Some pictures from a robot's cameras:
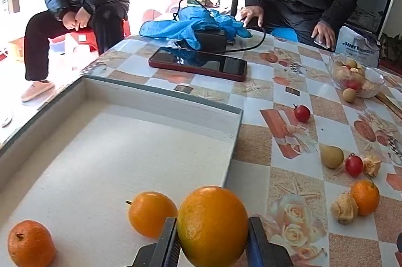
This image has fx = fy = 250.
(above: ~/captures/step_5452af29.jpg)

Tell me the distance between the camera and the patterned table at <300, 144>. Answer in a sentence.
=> The patterned table at <300, 144> sits about 11.5 inches away.
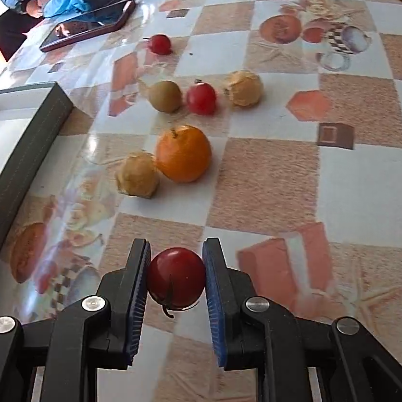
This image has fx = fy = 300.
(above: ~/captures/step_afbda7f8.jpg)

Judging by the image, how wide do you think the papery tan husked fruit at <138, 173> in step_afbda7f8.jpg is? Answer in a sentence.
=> I'd put it at 1.1 inches.
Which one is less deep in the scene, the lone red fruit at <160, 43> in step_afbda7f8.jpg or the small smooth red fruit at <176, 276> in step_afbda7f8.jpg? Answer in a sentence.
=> The small smooth red fruit is closer.
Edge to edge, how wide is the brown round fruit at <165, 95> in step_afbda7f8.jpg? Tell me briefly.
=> About 1.1 inches.
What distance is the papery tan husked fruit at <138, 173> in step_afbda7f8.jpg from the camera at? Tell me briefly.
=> Approximately 7.2 inches.
